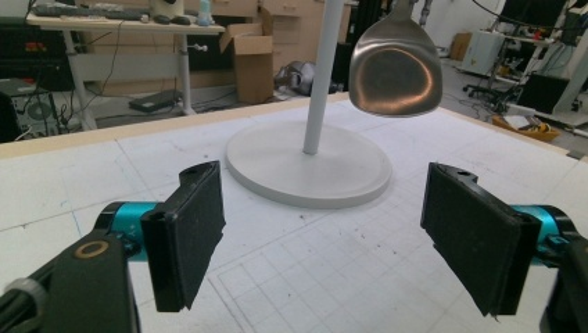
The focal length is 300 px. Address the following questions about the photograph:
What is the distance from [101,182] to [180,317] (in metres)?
0.186

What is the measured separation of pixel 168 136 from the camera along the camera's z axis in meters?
0.411

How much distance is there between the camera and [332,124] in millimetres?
517

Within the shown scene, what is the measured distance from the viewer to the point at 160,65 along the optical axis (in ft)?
6.204

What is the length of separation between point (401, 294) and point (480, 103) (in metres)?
3.775

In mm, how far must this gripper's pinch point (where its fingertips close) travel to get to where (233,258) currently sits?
153

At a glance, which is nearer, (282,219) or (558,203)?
(282,219)

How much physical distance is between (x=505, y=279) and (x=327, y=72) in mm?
296

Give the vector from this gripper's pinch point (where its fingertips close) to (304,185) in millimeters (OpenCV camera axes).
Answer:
(1, 12, 208)

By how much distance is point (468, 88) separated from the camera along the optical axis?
360.7 cm

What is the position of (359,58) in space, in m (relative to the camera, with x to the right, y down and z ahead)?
(0.052, -0.085, 0.237)

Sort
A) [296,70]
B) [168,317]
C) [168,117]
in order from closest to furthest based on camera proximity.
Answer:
[168,317] → [168,117] → [296,70]

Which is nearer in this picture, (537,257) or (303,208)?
(537,257)

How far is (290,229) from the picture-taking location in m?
0.276

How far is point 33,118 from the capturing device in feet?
4.358

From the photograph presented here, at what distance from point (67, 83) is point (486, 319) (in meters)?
2.839

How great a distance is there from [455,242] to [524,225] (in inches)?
0.94

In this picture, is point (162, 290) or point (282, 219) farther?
point (282, 219)

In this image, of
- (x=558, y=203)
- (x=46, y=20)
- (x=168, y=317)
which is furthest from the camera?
(x=46, y=20)

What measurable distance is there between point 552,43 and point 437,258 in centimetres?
413.0

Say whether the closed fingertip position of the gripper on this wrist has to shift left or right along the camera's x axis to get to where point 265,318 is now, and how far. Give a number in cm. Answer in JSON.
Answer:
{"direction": "left", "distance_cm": 2.9}

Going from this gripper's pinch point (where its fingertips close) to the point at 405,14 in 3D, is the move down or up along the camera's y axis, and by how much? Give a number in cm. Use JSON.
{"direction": "up", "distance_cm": 12.8}

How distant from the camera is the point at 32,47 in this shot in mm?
2081

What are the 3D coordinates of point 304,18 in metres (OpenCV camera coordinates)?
(0.101, -1.464, 2.972)

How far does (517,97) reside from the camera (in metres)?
3.120

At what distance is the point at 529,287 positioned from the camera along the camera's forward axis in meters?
0.245

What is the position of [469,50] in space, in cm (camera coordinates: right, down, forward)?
(238.4, -157.8, 406.7)
